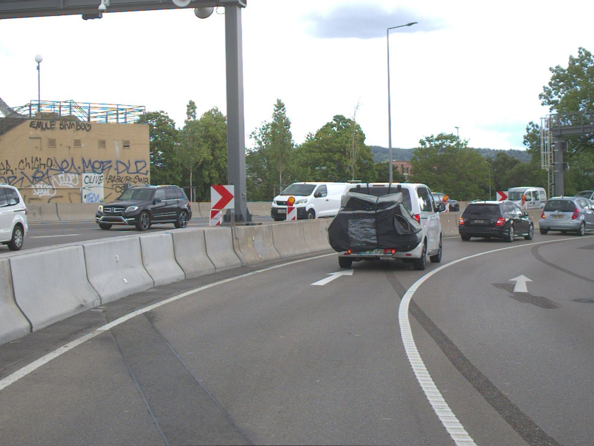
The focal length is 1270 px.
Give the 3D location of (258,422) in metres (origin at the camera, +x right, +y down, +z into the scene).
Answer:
(-0.27, 1.38, 8.86)

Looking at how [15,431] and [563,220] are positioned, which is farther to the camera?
[563,220]

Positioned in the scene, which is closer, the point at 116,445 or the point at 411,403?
the point at 116,445

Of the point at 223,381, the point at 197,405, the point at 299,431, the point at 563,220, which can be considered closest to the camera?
the point at 299,431

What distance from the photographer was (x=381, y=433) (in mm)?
8556

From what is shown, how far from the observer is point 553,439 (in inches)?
332

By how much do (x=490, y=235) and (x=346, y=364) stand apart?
1266 inches

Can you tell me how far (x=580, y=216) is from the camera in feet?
166

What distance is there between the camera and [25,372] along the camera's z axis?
1117cm

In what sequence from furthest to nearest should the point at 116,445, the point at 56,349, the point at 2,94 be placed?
1. the point at 2,94
2. the point at 56,349
3. the point at 116,445

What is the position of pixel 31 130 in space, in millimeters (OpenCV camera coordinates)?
(-11871, -4096, 56759)

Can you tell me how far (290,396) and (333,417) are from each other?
39.7 inches

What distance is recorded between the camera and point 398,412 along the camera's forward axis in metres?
9.32

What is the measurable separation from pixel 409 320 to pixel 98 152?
44.3m

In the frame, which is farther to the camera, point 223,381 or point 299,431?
point 223,381

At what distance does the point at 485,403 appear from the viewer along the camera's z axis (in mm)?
9874

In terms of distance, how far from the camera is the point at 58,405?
9561 millimetres

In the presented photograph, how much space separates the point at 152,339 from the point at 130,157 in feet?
155

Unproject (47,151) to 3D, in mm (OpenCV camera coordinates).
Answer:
(-11272, -3211, 57328)

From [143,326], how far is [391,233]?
10.8 m

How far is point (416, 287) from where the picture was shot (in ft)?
74.0

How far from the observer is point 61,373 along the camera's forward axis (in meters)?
11.1

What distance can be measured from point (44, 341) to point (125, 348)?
3.41ft
